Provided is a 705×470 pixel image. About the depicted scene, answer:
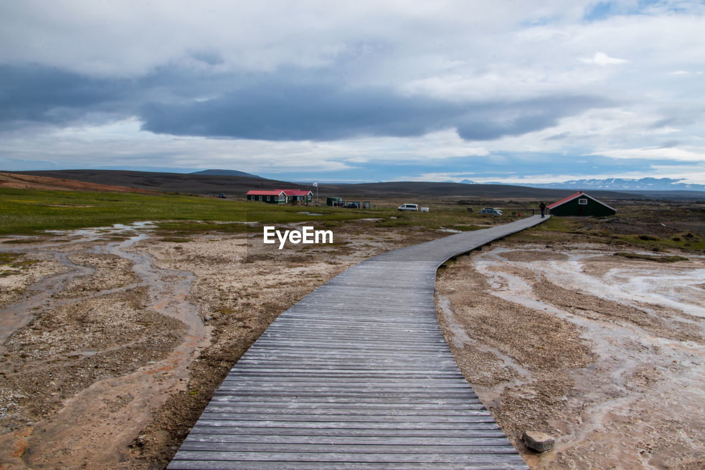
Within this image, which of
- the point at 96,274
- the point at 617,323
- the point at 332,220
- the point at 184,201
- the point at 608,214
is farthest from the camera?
the point at 184,201

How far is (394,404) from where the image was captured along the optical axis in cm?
610

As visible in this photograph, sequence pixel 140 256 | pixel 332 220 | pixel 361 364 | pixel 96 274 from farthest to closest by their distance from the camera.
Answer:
1. pixel 332 220
2. pixel 140 256
3. pixel 96 274
4. pixel 361 364

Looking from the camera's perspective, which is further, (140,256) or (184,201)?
(184,201)

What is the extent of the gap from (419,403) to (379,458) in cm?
142

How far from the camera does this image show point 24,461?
5531 mm

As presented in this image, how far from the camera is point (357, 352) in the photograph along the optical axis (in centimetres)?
798

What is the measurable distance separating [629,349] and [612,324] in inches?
77.4

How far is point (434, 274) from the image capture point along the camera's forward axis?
15766 mm

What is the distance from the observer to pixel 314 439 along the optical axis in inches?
205

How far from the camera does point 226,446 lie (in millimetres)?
5031

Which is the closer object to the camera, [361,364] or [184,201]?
[361,364]

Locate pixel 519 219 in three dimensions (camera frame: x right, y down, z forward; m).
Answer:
(19.32, -1.79, 50.16)

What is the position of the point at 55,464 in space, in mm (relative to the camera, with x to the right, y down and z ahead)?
(-3786, 2919, 5512)

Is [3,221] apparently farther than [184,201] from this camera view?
No

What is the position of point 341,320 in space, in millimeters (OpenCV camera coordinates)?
(-256, 1946, 9797)

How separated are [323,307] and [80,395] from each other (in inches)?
211

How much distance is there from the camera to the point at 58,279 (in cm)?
1508

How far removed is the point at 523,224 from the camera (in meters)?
41.0

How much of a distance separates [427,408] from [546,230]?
3583cm

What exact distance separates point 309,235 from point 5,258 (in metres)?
17.4

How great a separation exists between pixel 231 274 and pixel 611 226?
1468 inches

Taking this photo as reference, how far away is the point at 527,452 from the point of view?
19.7ft
